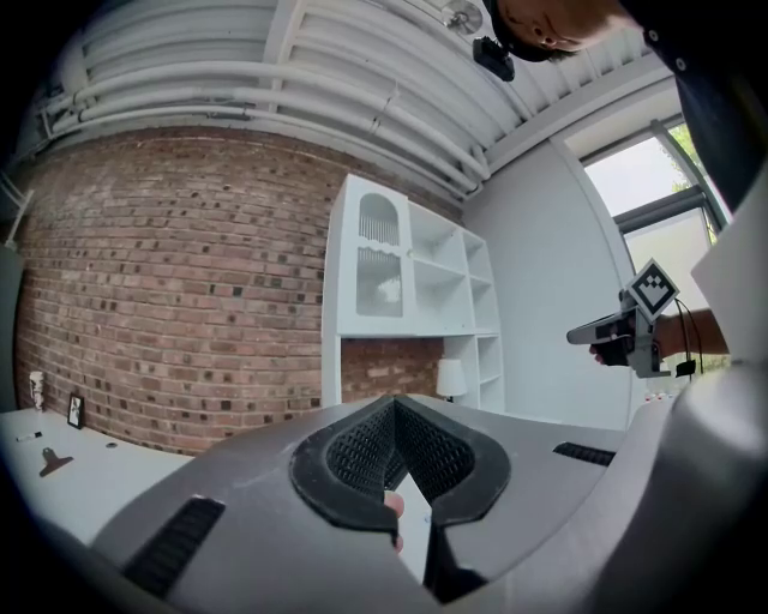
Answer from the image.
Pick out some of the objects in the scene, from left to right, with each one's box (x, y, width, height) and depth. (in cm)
white cabinet: [323, 175, 181, 238]; 68.5 cm
white table lamp: [437, 359, 31, 42]; 83.1 cm

